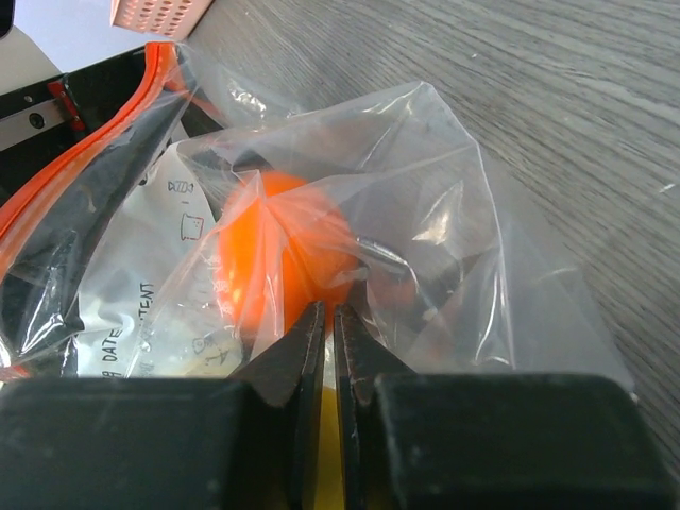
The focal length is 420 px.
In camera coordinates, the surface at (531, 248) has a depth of 12.5cm.
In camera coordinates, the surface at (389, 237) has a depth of 16.7cm.
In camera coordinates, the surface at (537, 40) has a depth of 12.8cm.
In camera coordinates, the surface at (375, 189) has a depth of 17.9cm.
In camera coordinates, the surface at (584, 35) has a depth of 11.6cm.
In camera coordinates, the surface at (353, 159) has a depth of 19.8cm.
